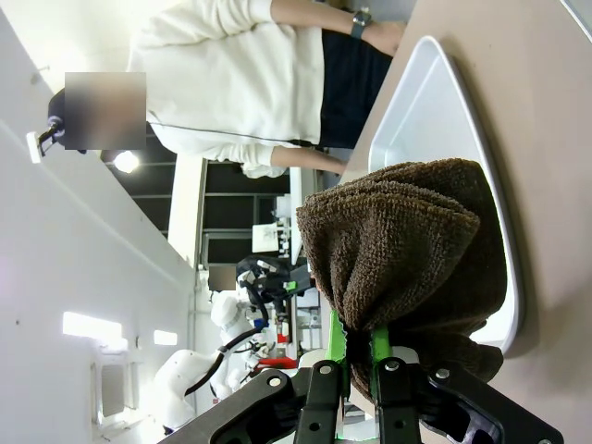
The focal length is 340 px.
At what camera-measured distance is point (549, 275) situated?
0.198 metres

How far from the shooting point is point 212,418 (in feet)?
0.265

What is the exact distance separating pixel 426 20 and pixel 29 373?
2.369m

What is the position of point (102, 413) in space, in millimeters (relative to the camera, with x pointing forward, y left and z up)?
(2229, 1579, -1510)

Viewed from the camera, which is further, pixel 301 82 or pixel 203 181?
pixel 203 181

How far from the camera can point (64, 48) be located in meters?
2.647

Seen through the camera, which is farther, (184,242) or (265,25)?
(184,242)

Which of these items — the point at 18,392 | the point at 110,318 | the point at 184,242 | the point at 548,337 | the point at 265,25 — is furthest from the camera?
the point at 184,242

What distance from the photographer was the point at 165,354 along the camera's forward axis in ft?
13.634

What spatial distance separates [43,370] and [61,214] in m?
1.115

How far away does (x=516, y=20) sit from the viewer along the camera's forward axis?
0.647 feet

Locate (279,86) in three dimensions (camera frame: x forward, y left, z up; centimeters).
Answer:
(81.7, 2.9, 37.6)

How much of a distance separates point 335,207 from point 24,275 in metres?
2.222

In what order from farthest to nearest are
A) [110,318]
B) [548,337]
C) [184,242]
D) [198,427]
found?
[184,242], [110,318], [548,337], [198,427]

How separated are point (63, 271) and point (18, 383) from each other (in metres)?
0.933

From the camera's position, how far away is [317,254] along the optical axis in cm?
12.0

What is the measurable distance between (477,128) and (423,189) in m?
0.217

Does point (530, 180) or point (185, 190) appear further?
point (185, 190)

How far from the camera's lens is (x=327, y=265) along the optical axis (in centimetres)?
12.1

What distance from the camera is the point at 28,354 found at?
1504mm

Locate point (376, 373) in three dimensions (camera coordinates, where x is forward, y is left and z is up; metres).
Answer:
(0.097, -0.027, -0.044)

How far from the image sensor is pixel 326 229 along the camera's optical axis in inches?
4.55

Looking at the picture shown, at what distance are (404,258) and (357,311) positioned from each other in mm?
25
